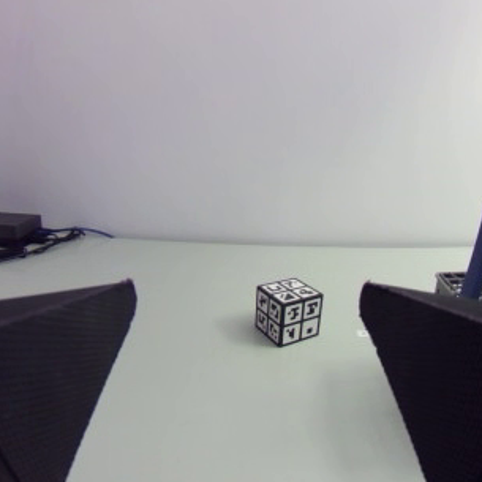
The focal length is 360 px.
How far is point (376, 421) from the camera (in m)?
0.273
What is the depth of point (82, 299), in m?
0.073
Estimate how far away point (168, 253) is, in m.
0.726
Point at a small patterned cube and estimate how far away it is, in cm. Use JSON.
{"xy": [288, 301], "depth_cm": 40.3}
